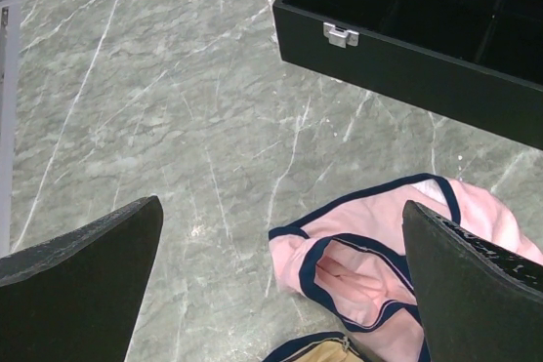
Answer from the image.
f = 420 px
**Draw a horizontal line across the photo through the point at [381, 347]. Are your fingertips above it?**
yes

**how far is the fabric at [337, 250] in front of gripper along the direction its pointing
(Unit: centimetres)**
6.3 centimetres

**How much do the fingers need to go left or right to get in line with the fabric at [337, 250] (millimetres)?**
right: 34 millimetres

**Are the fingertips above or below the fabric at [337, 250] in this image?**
above

